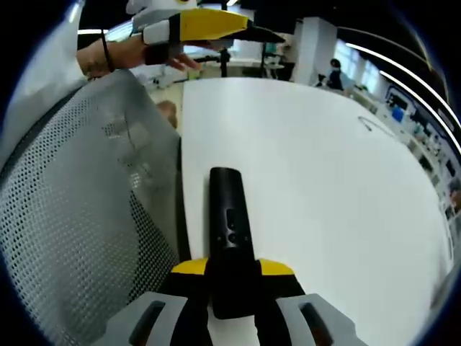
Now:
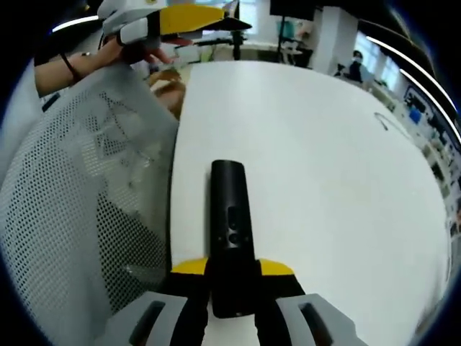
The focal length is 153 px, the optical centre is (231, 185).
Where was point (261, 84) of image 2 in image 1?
[250, 98]
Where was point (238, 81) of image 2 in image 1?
[229, 96]
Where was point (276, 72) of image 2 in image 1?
[263, 86]
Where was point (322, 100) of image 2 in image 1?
[307, 110]
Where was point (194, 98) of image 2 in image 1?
[190, 112]
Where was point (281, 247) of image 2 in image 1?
[289, 237]
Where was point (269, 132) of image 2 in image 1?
[263, 140]
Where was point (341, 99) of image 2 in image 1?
[325, 108]
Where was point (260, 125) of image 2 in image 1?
[255, 134]
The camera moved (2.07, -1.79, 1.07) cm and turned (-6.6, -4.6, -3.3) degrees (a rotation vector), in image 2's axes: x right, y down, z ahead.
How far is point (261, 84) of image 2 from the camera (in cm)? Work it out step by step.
In image 1: (250, 98)
Lens distortion: too large to triangulate
Depth by eye: about 32.4 cm
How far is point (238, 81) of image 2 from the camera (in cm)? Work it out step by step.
In image 1: (229, 96)
Lens distortion: too large to triangulate
Depth by eye: about 33.2 cm
